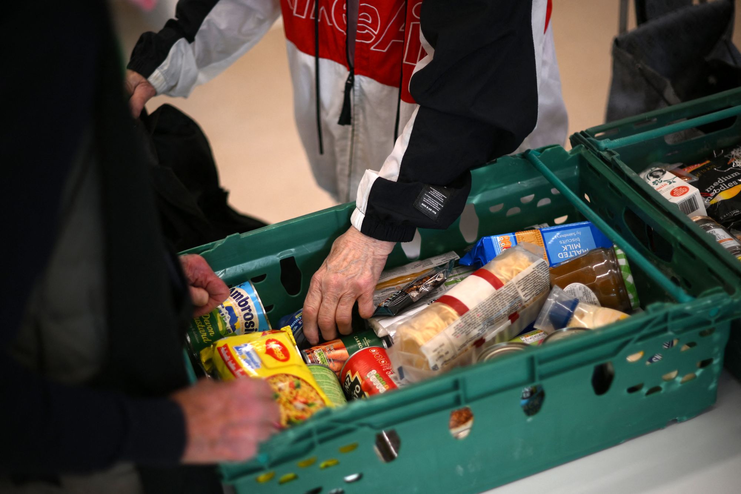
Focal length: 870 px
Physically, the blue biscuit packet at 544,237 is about 19cm in length.
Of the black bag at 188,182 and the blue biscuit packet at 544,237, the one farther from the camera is the black bag.
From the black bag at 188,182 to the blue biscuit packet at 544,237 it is 59cm.
